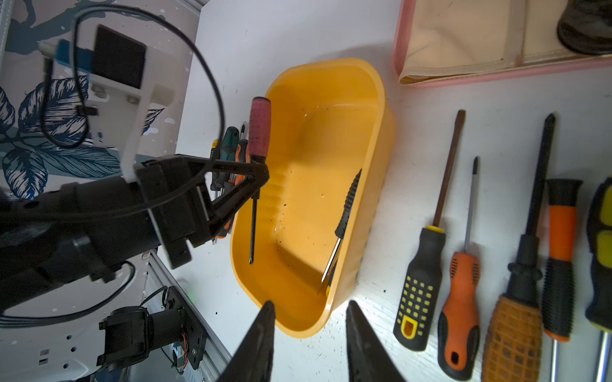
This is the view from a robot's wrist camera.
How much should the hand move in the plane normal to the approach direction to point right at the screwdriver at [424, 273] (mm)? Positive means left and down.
-93, 45
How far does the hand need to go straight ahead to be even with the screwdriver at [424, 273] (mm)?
64
